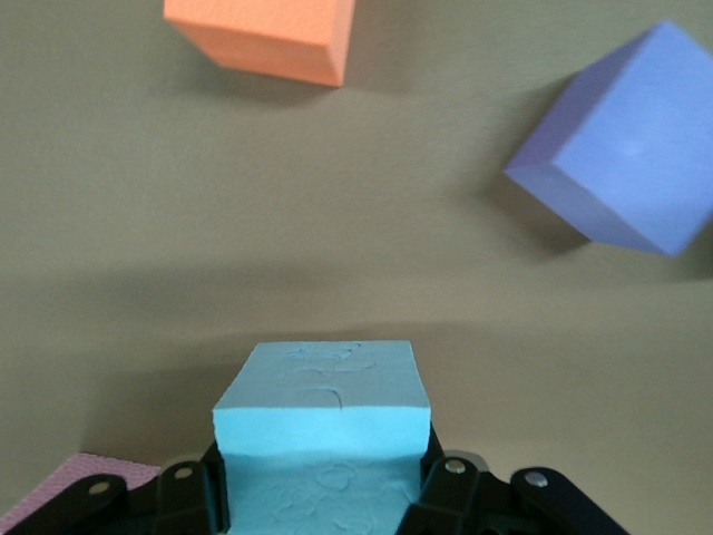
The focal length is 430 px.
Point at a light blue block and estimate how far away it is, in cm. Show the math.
Position in the image: (323, 422)
Opposite edges: (216, 438), (428, 438)
Apparent size = 428 - 216 = 212 px
Actual size ≈ 5.9 cm
Depth = focal length · actual size / apparent size = 430 · 5.9 / 212 = 12.0 cm
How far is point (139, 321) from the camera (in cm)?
23.6
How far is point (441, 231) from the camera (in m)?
0.221
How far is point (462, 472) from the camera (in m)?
0.110
